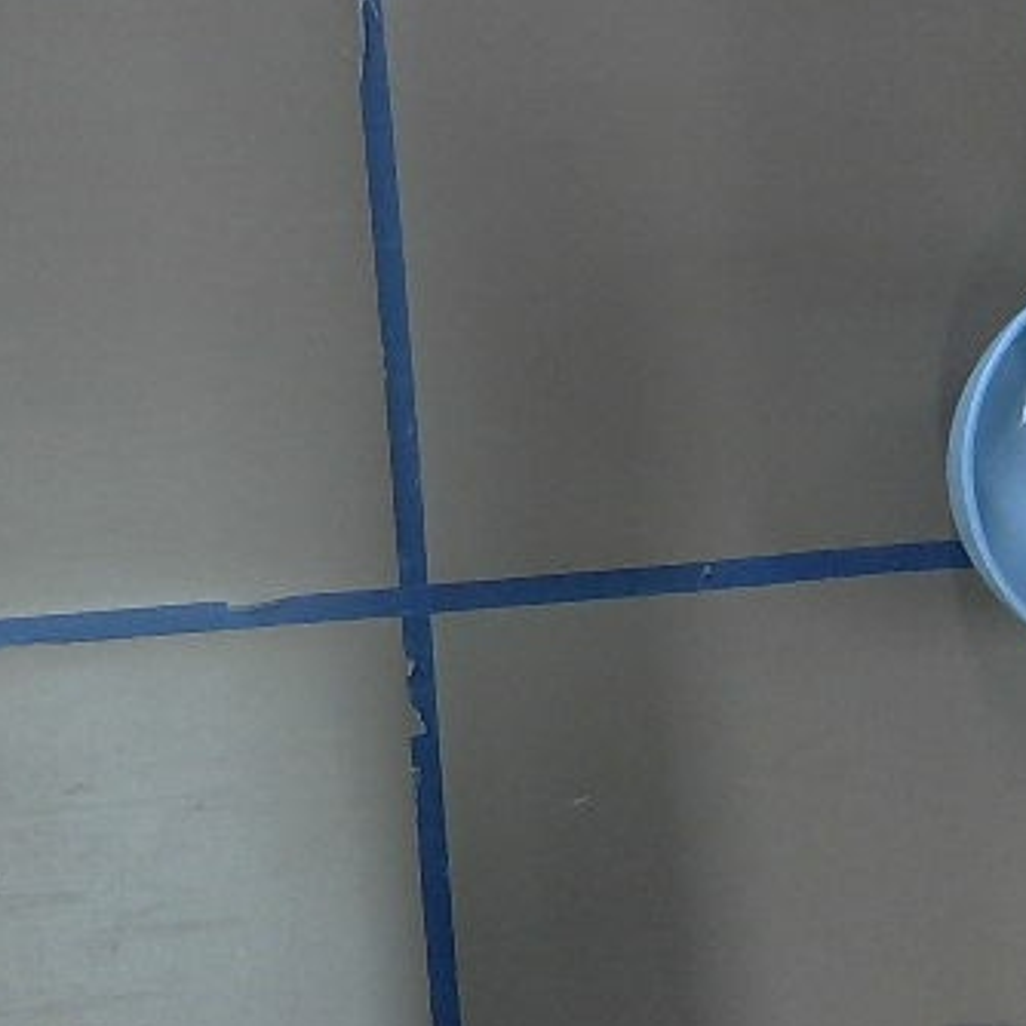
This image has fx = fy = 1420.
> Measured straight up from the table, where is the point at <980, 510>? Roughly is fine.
4 centimetres
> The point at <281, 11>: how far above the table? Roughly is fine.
0 centimetres
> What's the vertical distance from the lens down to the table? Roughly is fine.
49 centimetres
